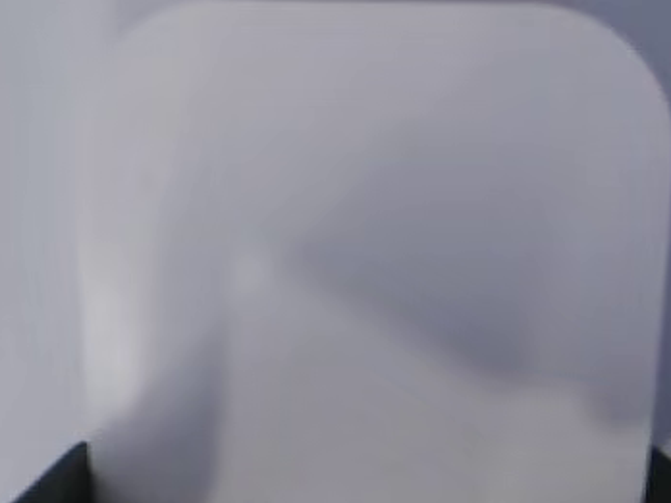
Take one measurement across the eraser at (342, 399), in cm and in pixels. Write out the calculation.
Real size ~ 5.9 cm
Edge pixels: (91, 399), (652, 399)
Size in pixels = 652 - 91 = 561 px
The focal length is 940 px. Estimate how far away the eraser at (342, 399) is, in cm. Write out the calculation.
Distance = focal length * real size / size in pixels = 940 * 5.9 / 561 = 9.9 cm
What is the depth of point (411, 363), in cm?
9.8
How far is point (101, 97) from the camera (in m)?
0.092
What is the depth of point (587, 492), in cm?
10.2
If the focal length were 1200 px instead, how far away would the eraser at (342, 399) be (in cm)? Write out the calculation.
Distance = focal length * real size / size in pixels = 1200 * 5.9 / 561 = 12.6 cm
